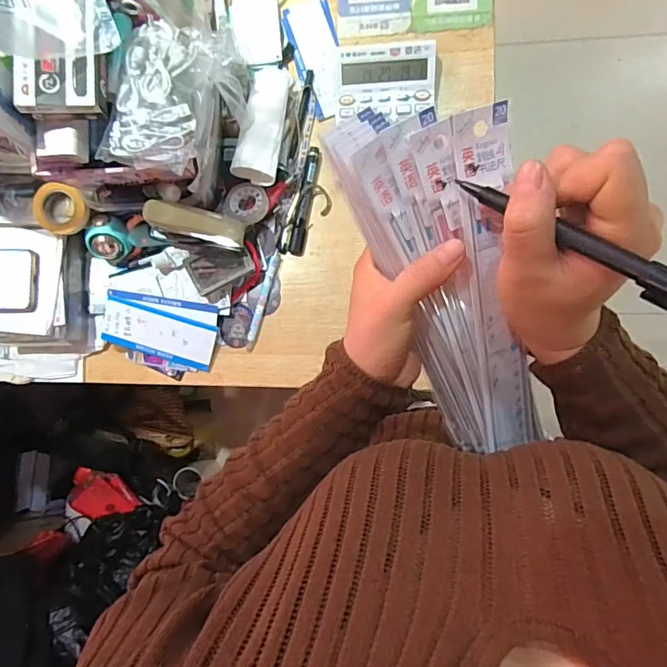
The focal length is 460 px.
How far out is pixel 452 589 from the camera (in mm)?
199

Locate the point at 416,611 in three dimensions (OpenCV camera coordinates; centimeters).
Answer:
(3.3, 11.2, 19.1)

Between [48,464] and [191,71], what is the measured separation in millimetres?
1133

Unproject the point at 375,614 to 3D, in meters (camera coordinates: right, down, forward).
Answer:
(0.017, 0.114, 0.191)

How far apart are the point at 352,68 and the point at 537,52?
1.184 meters

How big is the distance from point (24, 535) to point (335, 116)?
1256mm

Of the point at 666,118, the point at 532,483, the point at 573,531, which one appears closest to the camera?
the point at 573,531

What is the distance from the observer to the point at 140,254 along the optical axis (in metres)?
0.602

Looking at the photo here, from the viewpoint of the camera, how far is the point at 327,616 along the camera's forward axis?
0.192 metres

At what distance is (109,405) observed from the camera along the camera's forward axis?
1.171 metres

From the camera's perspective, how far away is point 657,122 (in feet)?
4.531

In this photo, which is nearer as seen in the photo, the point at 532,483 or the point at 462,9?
the point at 532,483

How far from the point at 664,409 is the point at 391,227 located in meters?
0.185

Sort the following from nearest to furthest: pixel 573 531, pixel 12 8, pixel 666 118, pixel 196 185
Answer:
pixel 573 531, pixel 12 8, pixel 196 185, pixel 666 118

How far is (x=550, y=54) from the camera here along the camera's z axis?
1438 millimetres

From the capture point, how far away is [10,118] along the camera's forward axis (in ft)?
1.302

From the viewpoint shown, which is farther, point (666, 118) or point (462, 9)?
point (666, 118)

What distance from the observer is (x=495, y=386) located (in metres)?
0.315

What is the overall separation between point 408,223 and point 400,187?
2.1 cm

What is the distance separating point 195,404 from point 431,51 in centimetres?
111.1

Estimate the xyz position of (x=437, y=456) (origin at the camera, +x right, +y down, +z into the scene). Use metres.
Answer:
(0.056, 0.067, 0.256)

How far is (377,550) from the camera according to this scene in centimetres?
21.2

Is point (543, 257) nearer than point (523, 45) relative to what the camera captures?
Yes
